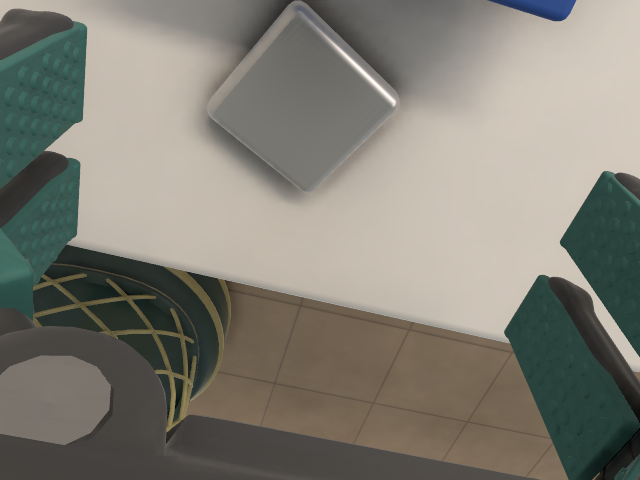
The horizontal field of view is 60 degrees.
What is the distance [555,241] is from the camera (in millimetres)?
231

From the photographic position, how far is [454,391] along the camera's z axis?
1.608 m

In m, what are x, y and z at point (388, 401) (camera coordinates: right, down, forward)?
(0.203, 0.478, 1.634)

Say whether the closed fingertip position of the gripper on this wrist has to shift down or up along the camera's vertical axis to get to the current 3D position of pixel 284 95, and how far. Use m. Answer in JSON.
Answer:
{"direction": "up", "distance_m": 0.040}

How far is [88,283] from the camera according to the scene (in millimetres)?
1130

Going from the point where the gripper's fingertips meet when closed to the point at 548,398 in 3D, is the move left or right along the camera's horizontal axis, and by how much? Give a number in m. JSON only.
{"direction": "right", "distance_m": 0.049}

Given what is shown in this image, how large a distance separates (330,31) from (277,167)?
0.051 m

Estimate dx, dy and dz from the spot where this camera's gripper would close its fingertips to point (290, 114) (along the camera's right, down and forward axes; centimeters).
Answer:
(-1.2, -3.4, 6.1)

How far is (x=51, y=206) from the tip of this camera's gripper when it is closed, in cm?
5.9

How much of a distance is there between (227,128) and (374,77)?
54 millimetres

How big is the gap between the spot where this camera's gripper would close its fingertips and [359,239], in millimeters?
104

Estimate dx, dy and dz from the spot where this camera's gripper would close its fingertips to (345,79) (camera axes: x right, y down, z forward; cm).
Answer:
(0.6, -4.4, 5.5)

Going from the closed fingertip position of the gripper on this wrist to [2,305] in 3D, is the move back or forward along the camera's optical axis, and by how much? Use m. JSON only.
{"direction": "back", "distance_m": 0.080}

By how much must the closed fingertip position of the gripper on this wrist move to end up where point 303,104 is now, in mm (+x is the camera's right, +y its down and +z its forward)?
(-8, -37, 59)

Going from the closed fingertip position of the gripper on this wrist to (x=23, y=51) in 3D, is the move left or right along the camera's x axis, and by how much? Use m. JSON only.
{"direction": "left", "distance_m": 0.050}

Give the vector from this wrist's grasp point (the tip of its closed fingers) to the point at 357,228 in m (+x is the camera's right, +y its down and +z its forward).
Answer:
(0.013, 0.004, 0.100)

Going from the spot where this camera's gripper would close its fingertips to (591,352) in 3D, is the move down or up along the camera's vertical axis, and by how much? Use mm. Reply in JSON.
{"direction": "down", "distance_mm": 33}

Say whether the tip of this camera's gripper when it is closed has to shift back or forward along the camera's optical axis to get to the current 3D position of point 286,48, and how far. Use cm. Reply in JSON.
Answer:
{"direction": "forward", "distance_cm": 4.9}

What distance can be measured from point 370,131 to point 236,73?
0.050 metres

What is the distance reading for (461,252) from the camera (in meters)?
0.235
